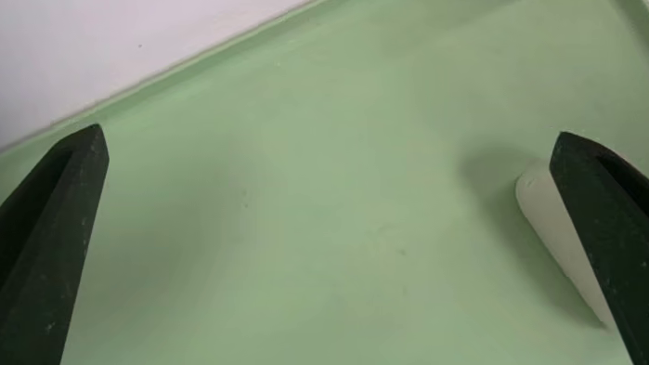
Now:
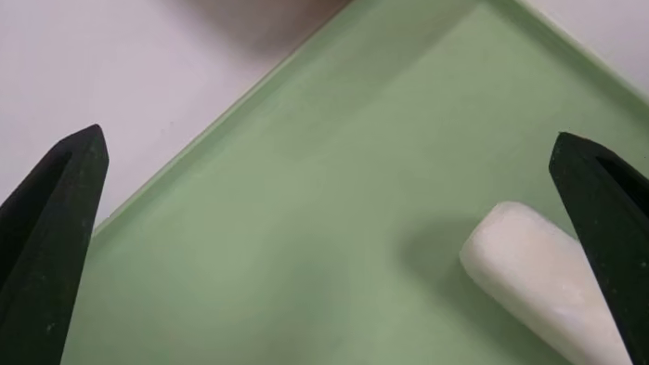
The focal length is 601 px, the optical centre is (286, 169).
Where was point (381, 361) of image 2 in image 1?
[421, 253]
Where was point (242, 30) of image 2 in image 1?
out of view
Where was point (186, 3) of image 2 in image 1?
out of view
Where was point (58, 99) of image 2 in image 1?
out of view
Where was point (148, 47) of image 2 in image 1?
out of view
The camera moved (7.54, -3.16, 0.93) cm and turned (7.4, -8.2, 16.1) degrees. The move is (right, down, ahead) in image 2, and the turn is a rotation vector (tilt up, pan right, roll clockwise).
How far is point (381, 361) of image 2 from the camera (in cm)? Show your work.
Same point in image 1: (421, 253)
Lens distortion: small
With the camera's turn undone = (421, 253) rotated by (-7.4, 8.2, -16.1) degrees = (549, 282)
Parallax in x = 549 − 381 = 168 px
Pixels from centre = 549 − 286 = 263 px
Depth = (focal length × move right − pixels from centre × move ahead) / parallax = (601 × 7.54 − 263 × 0.93) / 168 = (4531.54 − 244.59) / 168 = 4286.95 / 168 = 25.5 cm
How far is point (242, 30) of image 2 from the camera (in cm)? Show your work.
Same point in image 1: out of view, so can't triangulate
Depth by eye ≈ 31.8 cm
